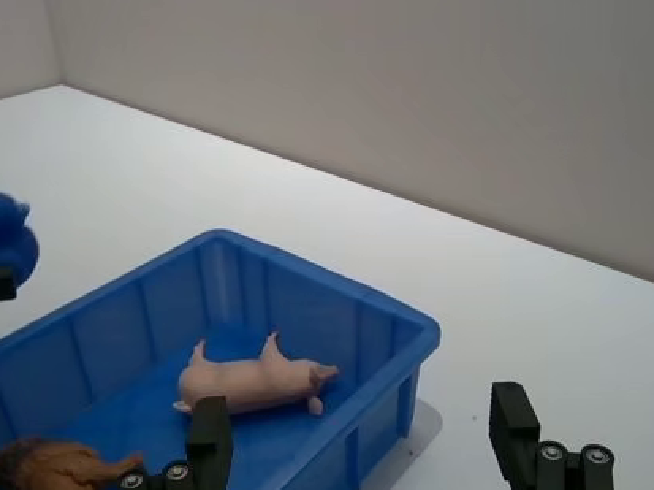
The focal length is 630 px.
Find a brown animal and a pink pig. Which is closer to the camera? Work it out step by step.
Brown animal: pixel (57, 478), depth ≈ 29.6 cm
Pink pig: pixel (269, 381), depth ≈ 36.2 cm
Compare the depths: 29.6 < 36.2
Closer to the camera: brown animal
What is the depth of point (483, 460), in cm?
34.9
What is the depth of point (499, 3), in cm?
48.5
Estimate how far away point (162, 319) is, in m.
0.40
